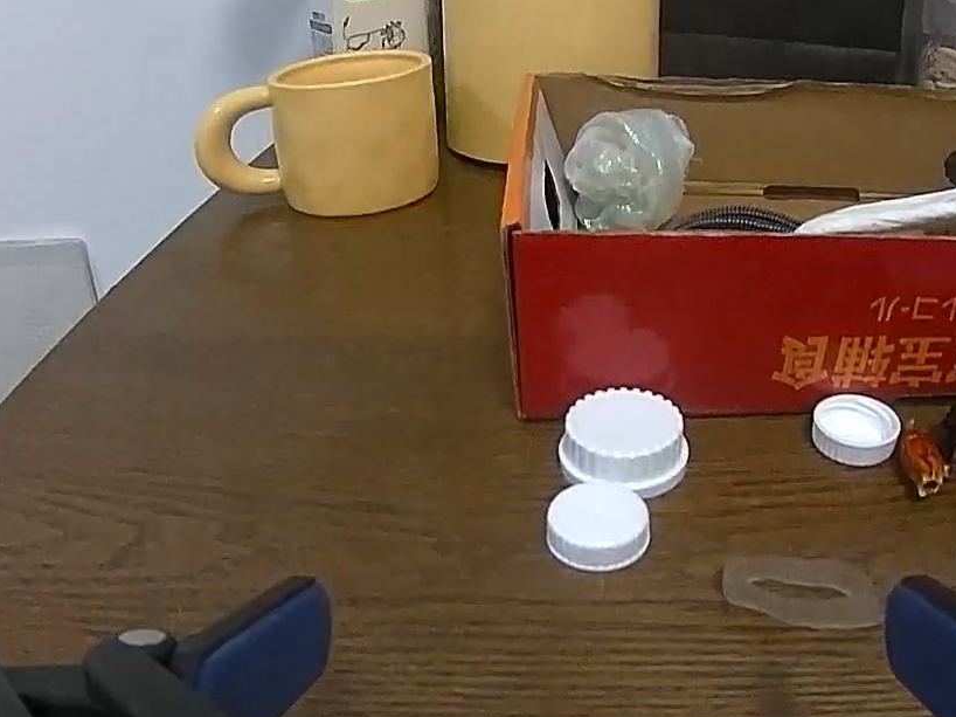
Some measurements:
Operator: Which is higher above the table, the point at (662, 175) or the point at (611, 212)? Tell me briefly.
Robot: The point at (662, 175) is higher.
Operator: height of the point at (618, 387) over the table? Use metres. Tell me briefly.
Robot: Its height is 0.016 meters.
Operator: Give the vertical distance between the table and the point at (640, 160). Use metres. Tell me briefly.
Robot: Its height is 0.044 meters.
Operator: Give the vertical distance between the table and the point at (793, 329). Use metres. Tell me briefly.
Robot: Its height is 0.038 meters.
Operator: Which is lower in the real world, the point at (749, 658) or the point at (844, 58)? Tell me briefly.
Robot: The point at (749, 658) is lower.
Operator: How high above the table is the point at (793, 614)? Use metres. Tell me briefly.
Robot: It's 0.000 meters up.
